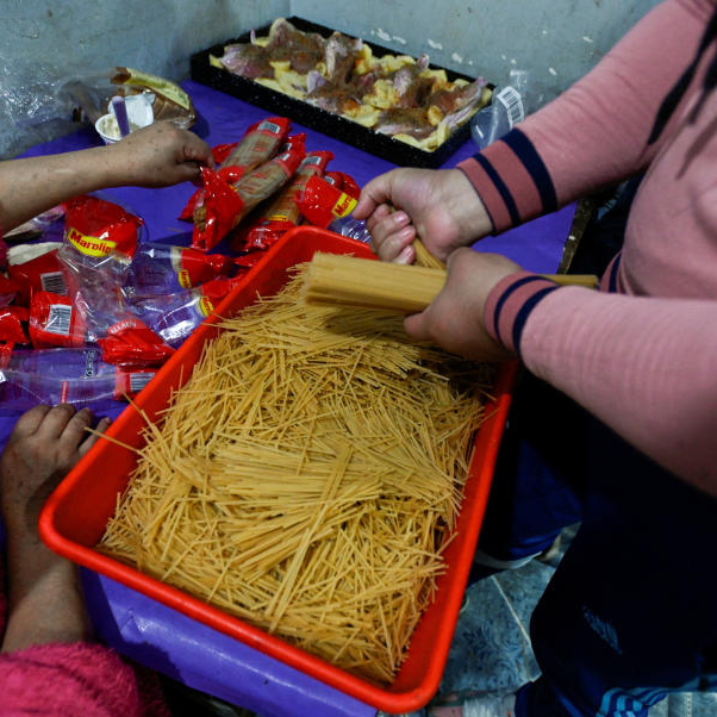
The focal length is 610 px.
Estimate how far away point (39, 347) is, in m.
0.718
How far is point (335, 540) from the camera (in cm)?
54.8
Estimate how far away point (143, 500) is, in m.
0.546
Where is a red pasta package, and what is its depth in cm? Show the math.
Location: (97, 261)
Endpoints: (93, 341), (100, 199)
Apparent size = sqrt((100 - 93)^2 + (341 - 199)^2) = 142 px
True size: about 17.4 cm
Distance = focal length * true size / apparent size = 610 * 17.4 / 142 = 74.7 cm
